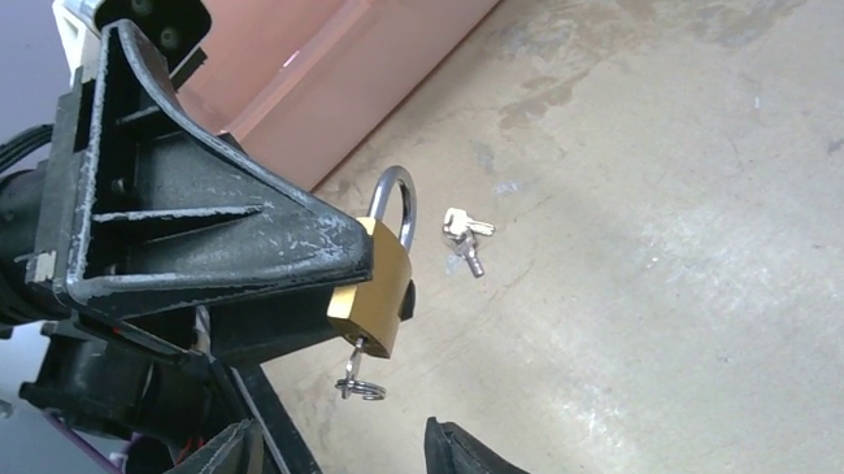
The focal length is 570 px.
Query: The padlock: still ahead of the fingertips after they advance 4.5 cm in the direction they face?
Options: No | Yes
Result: No
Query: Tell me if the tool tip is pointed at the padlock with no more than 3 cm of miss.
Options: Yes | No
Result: Yes
